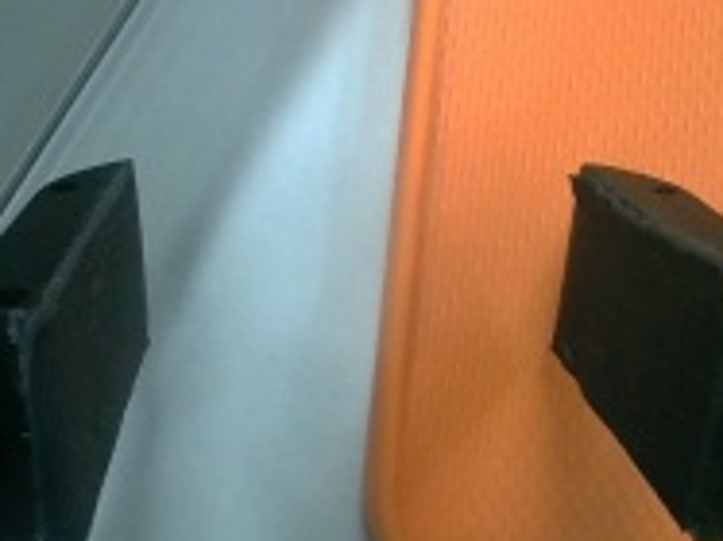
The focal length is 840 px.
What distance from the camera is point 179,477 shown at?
0.367ft

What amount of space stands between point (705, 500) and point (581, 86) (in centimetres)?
6.5

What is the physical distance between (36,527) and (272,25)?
0.079 m

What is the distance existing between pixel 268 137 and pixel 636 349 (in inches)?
2.32

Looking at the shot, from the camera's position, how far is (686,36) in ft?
0.419

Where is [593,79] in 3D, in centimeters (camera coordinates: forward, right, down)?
(12.5, 3.3, -2.8)

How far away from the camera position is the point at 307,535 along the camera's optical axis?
112 mm

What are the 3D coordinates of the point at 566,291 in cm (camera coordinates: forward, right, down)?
(11.5, 2.7, 0.3)

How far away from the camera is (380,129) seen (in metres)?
0.123

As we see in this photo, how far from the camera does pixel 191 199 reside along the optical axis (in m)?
0.119

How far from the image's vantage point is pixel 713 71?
12.7 centimetres

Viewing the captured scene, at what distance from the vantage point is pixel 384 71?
0.125 meters

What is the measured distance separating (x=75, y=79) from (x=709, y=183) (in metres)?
0.092

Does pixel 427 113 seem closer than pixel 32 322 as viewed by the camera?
No

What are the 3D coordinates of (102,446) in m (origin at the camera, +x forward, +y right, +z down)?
(0.086, -0.027, 0.019)

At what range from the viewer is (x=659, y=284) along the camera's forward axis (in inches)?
3.45

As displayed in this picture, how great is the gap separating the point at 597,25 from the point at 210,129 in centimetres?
5.8

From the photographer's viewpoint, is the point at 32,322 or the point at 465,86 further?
the point at 465,86

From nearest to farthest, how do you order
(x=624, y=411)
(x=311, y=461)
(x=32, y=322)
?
1. (x=32, y=322)
2. (x=624, y=411)
3. (x=311, y=461)

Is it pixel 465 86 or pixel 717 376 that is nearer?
pixel 717 376

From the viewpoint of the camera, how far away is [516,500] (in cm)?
11.3

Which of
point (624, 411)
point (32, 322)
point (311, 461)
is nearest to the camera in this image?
point (32, 322)
